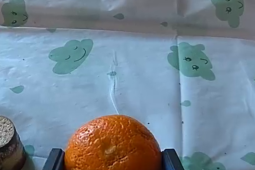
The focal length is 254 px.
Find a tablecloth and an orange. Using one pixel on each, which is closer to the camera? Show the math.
Tablecloth: at (149, 53), depth ≈ 25.6 cm
Orange: at (113, 161), depth ≈ 10.0 cm
Depths: 10.0 < 25.6
Closer: orange
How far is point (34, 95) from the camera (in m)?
0.217
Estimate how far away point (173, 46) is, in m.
0.266
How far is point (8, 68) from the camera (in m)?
0.250
